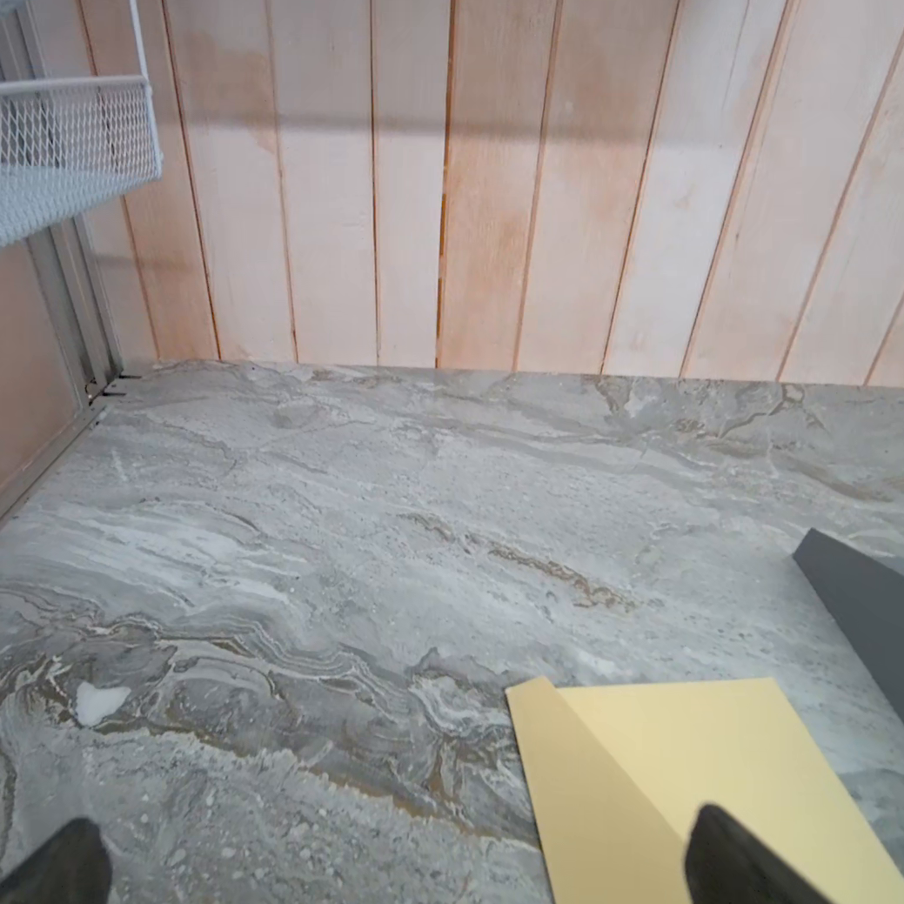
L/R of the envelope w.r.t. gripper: right
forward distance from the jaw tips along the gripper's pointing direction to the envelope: 9 cm
